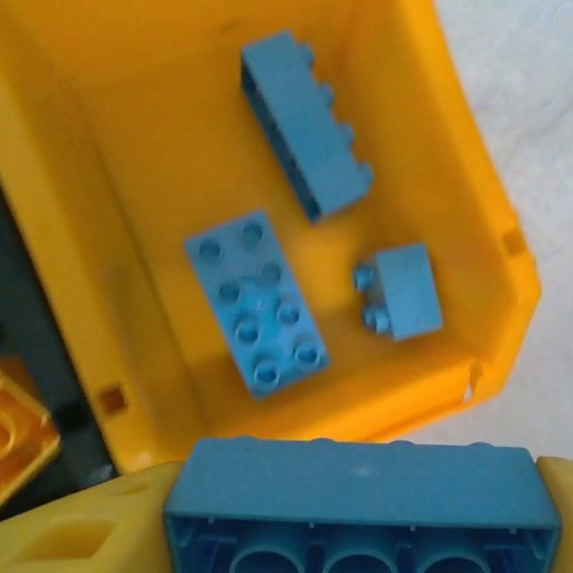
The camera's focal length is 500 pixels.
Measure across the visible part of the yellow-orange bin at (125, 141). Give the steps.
Physical span ≈ 12.0 cm
Edge pixels: (39, 272), (466, 103)
Span in the image = √((466 − 39)² + (272 − 103)²) = 459 px
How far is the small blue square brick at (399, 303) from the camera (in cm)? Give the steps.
Physical span ≈ 3.2 cm
Edge pixels: (387, 250), (407, 338)
Span in the image = √((407 − 387)² + (338 − 250)²) = 90 px
Depth = focal length × physical span / span in the image = 500 × 3.2 / 90 = 17.8 cm
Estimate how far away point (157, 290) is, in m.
0.191
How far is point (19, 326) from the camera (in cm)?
11.4
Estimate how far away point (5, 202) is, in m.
0.115
